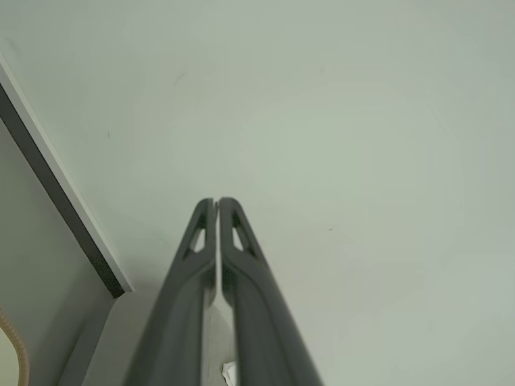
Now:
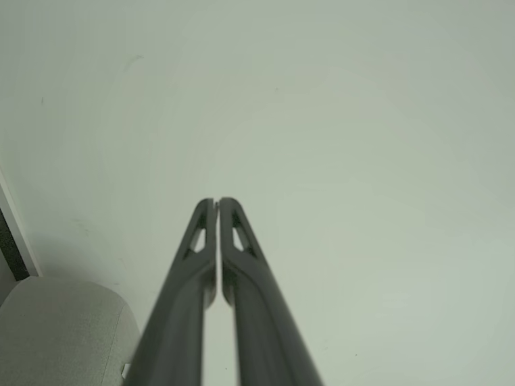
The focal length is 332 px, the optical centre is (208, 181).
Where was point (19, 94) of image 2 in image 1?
[87, 131]
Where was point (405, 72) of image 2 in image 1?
[461, 18]
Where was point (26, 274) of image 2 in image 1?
[121, 291]
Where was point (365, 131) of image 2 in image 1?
[430, 91]
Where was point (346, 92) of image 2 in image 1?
[398, 55]
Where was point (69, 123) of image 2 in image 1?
[134, 147]
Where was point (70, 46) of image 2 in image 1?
[122, 78]
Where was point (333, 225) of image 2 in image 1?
[414, 197]
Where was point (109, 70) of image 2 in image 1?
[159, 91]
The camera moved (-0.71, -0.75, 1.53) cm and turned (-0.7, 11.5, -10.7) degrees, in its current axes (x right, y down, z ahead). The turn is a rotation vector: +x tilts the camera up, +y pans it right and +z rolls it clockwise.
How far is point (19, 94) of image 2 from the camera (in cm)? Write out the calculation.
Match in image 1: (87, 131)
Lens distortion: small
Corrected for the turn = (87, 131) rotated by (0.7, -11.5, 10.7) degrees = (18, 91)
Disparity in y = 91 - 94 = -3 px, too small to triangulate
Depth by eye: about 58.8 cm
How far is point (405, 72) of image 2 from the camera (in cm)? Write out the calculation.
Match in image 1: (461, 18)
Lens distortion: too large to triangulate
Depth by eye: about 55.7 cm
